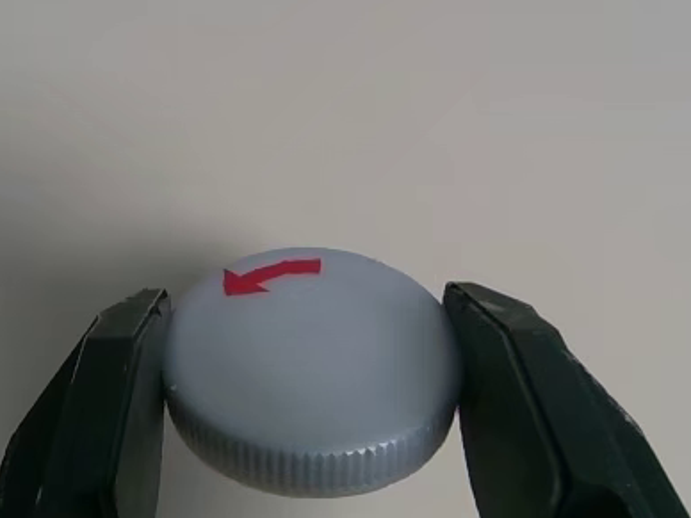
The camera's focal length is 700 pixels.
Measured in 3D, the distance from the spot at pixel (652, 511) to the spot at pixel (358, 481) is 0.037 m.
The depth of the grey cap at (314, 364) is 0.108 m.
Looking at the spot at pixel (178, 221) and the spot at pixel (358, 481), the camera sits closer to the spot at pixel (358, 481).
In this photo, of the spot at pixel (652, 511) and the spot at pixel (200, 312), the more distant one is the spot at pixel (200, 312).
